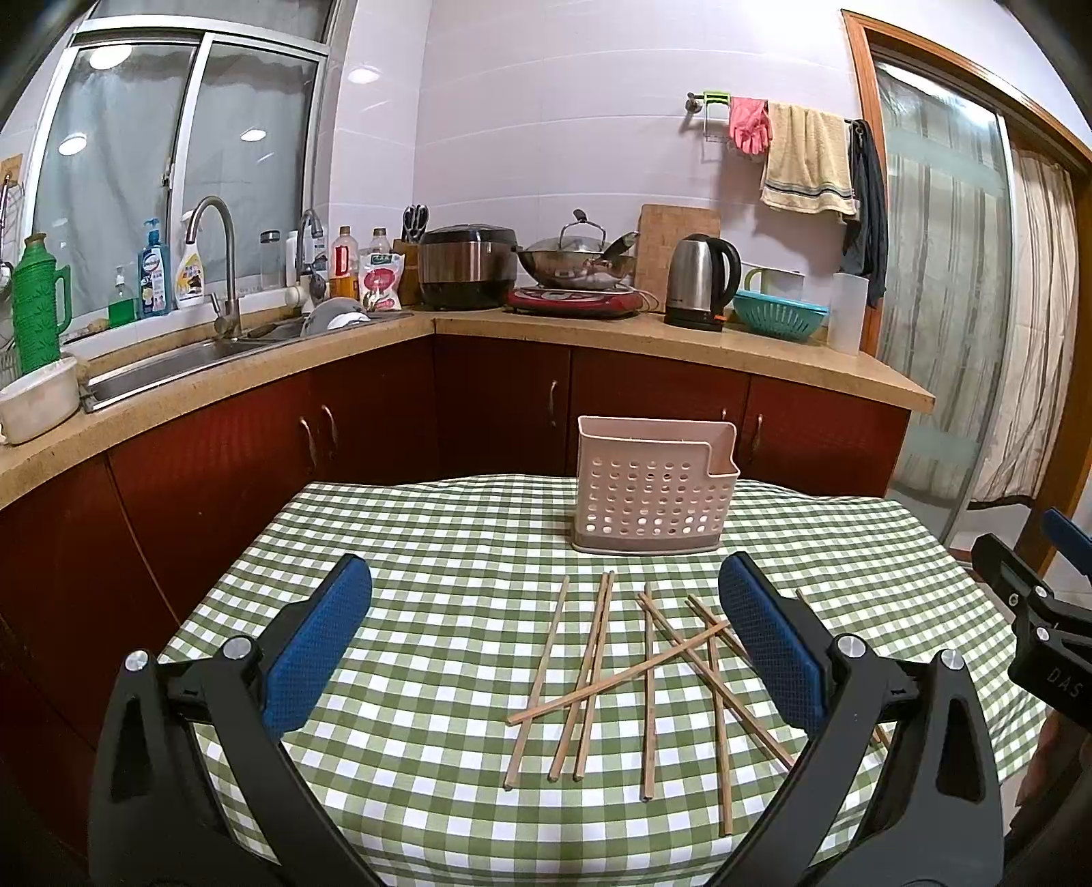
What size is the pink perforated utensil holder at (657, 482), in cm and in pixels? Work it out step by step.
True size ≈ 15.4 cm
Opposite edges: (654, 553), (659, 420)
Apparent size = sqrt((659 - 654)^2 + (553 - 420)^2) = 133 px
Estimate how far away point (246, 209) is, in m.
0.986
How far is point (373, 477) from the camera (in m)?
0.869
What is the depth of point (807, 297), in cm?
106.2
